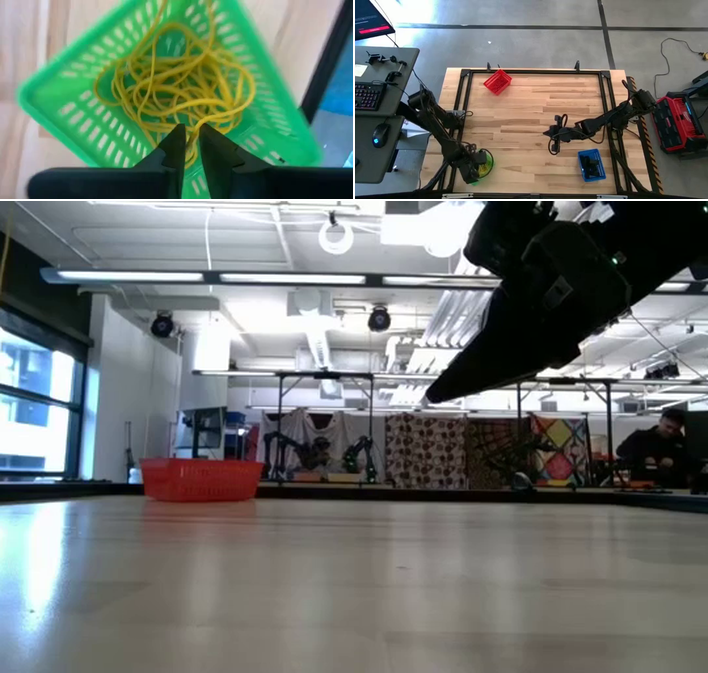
Exercise: find the lateral displacement from the fingertips to the green basket @ (72, 94). Tell me briefly.
Should be 3.0 inches left.
The green basket @ (72, 94): how far above or below the gripper axis, as the wrist camera sees it? Tell me briefly.
A correction of 0.8 inches up.
How much does the wrist need to advance for the fingertips to be even with the green basket @ (72, 94)? Tell me briefly.
Approx. 0.3 inches.
